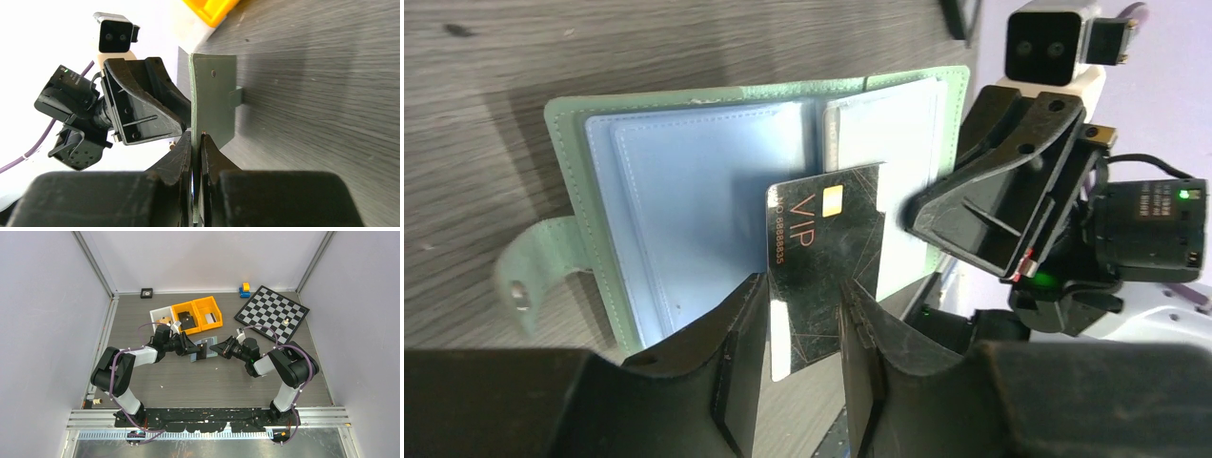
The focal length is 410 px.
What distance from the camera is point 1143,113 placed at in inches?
22.29

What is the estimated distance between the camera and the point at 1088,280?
0.959 feet

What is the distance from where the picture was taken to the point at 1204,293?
302 millimetres

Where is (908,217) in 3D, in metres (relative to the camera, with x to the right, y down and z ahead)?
(0.043, -0.005, 0.174)

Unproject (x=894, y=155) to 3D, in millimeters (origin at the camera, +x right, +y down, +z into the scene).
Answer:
(33, -29, 159)

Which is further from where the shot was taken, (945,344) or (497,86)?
(945,344)

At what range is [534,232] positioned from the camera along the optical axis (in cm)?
13.5

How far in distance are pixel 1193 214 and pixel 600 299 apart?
313 millimetres

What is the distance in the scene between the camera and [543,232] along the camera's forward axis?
0.137 m

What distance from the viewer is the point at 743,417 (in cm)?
9.1

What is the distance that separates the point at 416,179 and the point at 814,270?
0.388 ft

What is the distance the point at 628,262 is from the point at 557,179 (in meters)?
0.044

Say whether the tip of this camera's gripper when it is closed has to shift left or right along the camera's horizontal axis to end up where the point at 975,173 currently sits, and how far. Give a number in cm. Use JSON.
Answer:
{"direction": "right", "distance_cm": 8.1}

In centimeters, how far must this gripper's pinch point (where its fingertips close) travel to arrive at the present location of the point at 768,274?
1.3

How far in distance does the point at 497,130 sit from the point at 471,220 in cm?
2.8

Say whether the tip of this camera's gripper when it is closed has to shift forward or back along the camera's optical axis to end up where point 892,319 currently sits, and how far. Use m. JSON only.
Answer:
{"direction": "back", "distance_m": 0.052}

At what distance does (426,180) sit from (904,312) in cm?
49.3

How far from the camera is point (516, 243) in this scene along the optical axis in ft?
0.429

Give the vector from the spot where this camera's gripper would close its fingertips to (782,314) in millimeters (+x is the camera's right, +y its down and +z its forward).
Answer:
(-6, 12, 1)

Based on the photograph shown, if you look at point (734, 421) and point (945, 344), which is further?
point (945, 344)

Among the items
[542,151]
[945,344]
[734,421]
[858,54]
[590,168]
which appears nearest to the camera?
[734,421]

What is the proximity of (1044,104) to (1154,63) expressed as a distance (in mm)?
492

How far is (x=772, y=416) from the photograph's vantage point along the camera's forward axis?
11.45 inches

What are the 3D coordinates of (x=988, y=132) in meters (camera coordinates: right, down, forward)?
(0.097, -0.052, 0.219)

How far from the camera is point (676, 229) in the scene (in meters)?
0.128

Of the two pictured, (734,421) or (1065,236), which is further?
(1065,236)

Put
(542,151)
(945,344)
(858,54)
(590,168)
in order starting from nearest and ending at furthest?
(590,168), (542,151), (858,54), (945,344)
